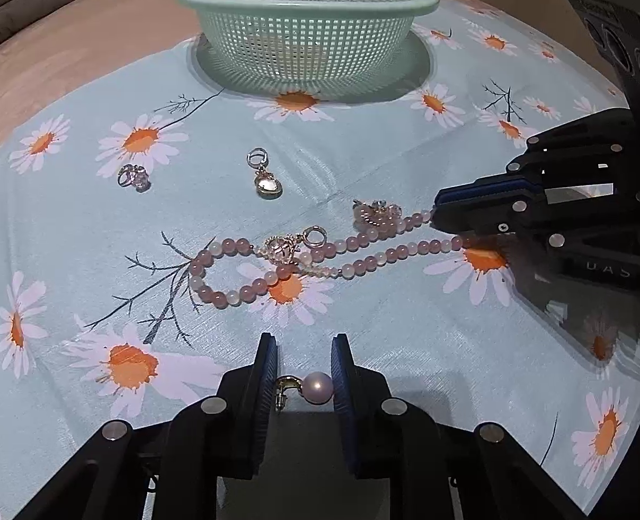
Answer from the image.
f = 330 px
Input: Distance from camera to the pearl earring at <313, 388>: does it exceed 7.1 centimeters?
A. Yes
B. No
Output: A. Yes
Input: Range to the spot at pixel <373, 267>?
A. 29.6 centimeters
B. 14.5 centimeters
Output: B. 14.5 centimeters
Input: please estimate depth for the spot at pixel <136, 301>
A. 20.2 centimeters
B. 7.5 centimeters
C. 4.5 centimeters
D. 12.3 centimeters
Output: D. 12.3 centimeters
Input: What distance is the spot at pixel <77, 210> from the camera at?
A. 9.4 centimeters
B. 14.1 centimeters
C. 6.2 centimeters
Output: B. 14.1 centimeters
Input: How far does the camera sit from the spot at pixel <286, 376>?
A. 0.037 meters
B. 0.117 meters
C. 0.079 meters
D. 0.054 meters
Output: B. 0.117 meters
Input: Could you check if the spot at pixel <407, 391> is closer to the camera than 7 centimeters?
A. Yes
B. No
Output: B. No
